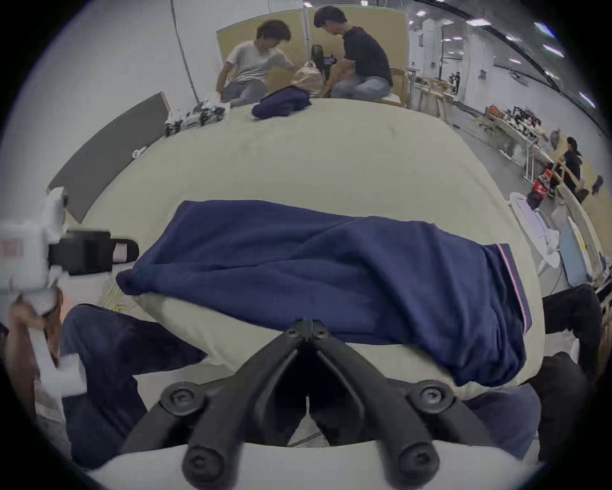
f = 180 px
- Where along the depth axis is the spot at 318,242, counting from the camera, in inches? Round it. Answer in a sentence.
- In this image, the depth of the spot at 318,242 is roughly 9 inches.
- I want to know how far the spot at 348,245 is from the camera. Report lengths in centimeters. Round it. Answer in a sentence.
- The camera is separated from the spot at 348,245 by 21 centimeters.
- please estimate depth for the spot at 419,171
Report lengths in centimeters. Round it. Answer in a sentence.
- The distance from the camera to the spot at 419,171 is 34 centimeters.
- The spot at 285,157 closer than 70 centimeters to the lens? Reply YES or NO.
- YES.
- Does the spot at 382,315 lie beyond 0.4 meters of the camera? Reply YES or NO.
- NO.
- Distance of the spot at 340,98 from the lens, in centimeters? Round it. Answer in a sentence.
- Relative to the camera, the spot at 340,98 sits at a depth of 96 centimeters.
